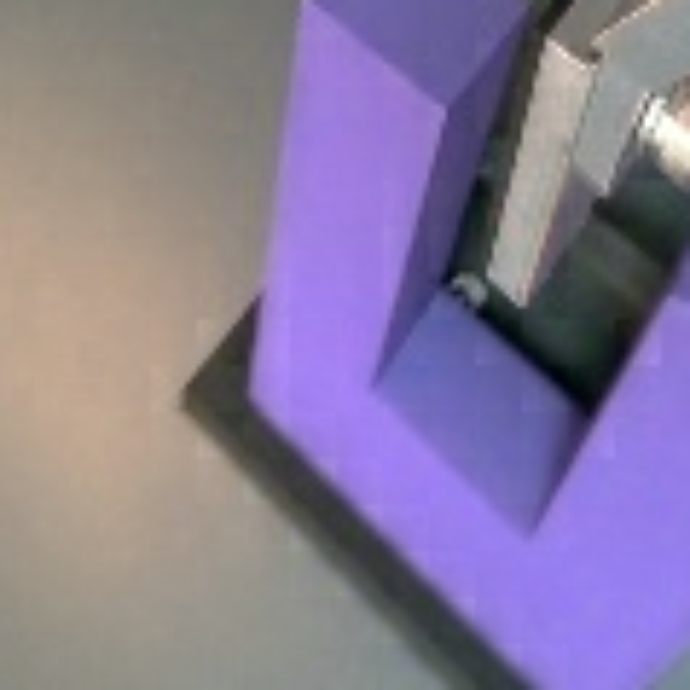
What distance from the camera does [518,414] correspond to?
0.204 meters

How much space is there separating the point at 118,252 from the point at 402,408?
12.0 cm

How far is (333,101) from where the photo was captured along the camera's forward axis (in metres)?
0.162

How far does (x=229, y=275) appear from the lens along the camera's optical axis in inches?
10.51

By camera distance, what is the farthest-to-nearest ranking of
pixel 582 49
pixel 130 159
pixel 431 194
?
pixel 130 159, pixel 431 194, pixel 582 49

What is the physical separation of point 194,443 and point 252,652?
0.049 meters

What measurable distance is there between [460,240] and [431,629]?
0.072 metres

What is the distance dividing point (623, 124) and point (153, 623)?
0.696 ft

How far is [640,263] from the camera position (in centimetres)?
18.3

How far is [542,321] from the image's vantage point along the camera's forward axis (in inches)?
9.12

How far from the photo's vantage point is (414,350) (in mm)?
206

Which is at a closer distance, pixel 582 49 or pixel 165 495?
pixel 582 49

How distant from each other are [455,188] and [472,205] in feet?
0.176

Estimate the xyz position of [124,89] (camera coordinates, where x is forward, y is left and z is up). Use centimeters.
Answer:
(27.3, 6.9, 6.0)

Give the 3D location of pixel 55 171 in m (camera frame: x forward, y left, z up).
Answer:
(0.284, 0.094, 0.042)

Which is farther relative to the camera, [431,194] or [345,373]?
[345,373]

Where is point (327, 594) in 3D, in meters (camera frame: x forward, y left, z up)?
(0.265, 0.005, -0.053)

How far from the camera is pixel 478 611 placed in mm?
215

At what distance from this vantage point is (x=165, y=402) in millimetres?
278

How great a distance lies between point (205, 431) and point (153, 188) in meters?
0.070

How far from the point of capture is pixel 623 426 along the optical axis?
15.8 centimetres

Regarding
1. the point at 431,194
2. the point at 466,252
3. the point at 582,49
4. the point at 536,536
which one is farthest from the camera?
the point at 466,252
